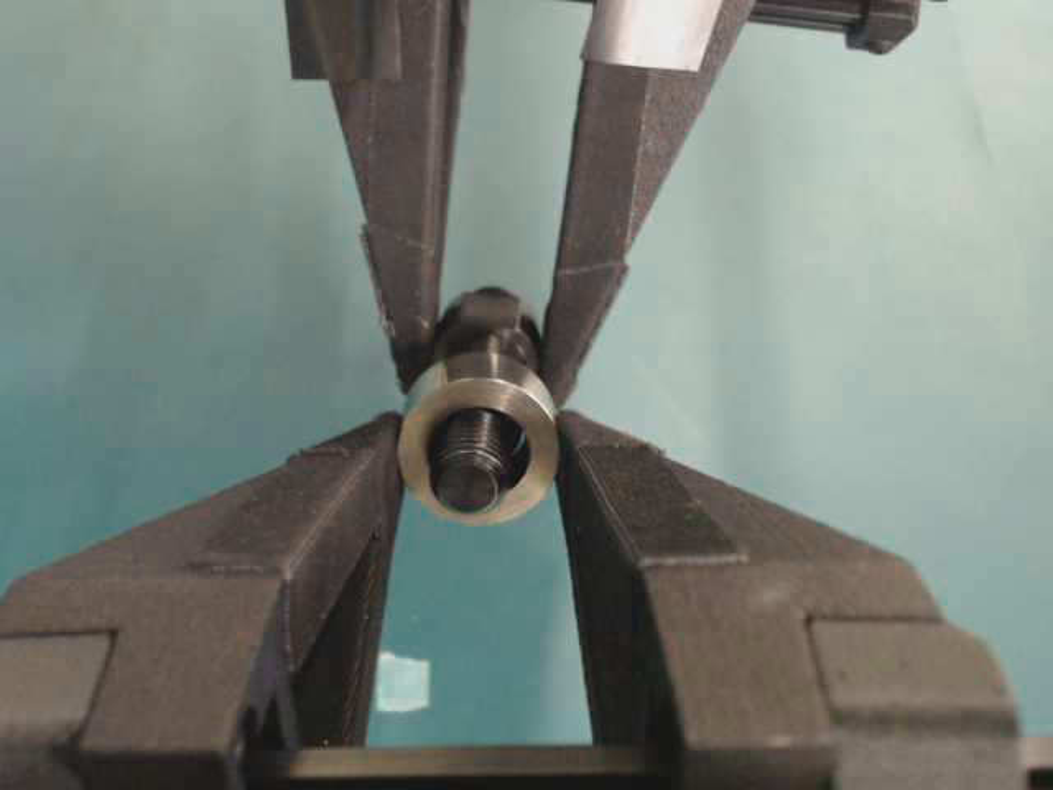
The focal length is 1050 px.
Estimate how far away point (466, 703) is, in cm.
24.4
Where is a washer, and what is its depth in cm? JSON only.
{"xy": [543, 446], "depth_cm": 16.1}
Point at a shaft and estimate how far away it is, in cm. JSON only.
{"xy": [471, 461], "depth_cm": 15.6}
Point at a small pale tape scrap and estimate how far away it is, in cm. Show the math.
Location: (398, 682)
Opposite edges: (400, 713), (406, 657)
Apparent span = sqrt((406 - 400)^2 + (713 - 657)^2) = 56 px
True span ≈ 1.3 cm
Depth = focal length * true span / apparent span = 1050 * 1.3 / 56 = 24.4 cm
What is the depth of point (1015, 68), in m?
0.39
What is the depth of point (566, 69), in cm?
36.4
